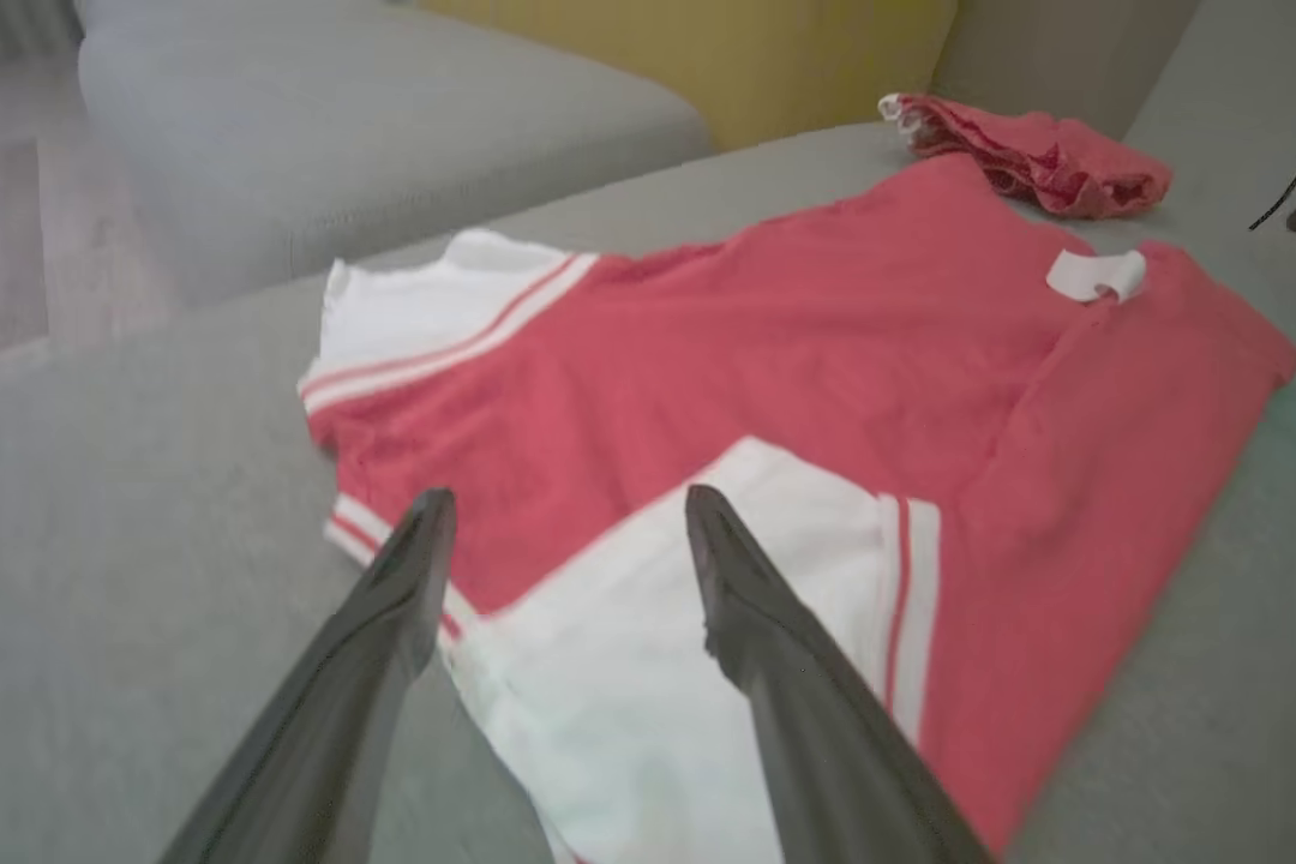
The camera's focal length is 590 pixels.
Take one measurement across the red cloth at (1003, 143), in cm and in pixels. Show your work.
Physical size ~ 20.2 cm
Edges: (883, 98), (1157, 201)
Size in the image = sqrt((1157 - 883)**2 + (201 - 98)**2) = 293 px
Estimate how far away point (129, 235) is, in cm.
118.2
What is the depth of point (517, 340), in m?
0.251
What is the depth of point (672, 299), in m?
0.273
